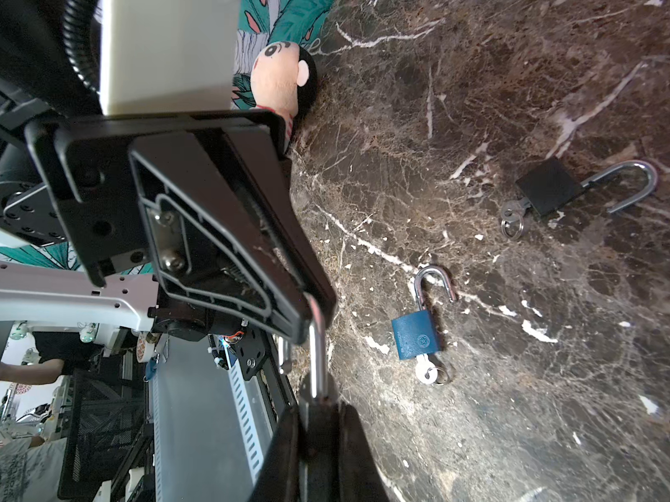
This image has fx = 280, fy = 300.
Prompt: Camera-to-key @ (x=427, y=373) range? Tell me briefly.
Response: That's 24.7 cm.

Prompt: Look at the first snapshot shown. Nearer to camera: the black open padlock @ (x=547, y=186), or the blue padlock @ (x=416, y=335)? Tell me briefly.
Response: It's the black open padlock.

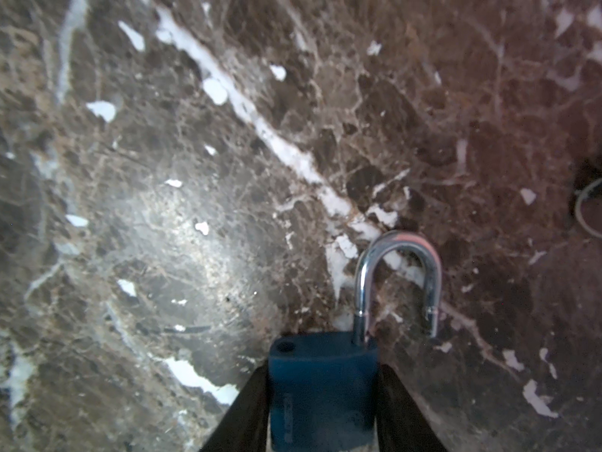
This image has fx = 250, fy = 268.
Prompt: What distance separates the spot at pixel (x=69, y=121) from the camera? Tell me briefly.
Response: Estimated at 8.7 cm.

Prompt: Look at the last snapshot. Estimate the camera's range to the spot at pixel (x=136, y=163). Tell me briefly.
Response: It's about 8.8 cm away.

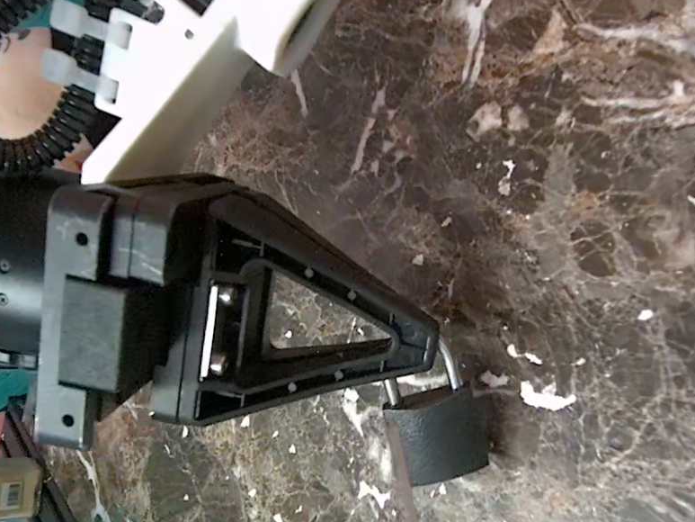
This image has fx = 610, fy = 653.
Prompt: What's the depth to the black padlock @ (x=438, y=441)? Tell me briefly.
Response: Roughly 20.2 cm from the viewpoint.

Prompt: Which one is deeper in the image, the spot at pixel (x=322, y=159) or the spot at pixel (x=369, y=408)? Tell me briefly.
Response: The spot at pixel (x=322, y=159), I'd say.

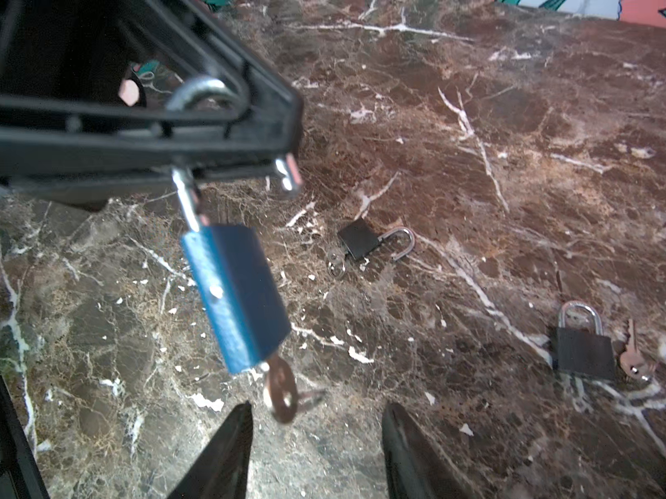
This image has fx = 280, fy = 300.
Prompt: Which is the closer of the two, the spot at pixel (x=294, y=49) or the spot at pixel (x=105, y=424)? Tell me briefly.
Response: The closer one is the spot at pixel (x=105, y=424).

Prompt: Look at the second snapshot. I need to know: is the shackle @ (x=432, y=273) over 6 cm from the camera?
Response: yep

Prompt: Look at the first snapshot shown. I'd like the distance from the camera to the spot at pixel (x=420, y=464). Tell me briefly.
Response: The spot at pixel (x=420, y=464) sits about 23.6 cm away.

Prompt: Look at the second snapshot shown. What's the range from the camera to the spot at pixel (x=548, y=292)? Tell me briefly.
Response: Maybe 8.8 cm.

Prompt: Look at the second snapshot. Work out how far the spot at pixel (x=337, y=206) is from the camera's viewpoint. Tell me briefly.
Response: Approximately 8.7 cm.

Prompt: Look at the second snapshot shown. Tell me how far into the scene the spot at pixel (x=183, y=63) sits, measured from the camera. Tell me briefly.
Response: The camera is 8.4 cm from the spot at pixel (x=183, y=63).

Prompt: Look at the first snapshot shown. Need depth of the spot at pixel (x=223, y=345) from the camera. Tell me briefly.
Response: Approximately 49.3 cm.

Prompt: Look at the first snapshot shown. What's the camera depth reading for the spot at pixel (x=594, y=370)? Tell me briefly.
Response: About 18.3 cm.

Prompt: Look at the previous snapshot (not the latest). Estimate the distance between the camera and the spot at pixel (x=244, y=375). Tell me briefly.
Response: 19.9 cm or so.

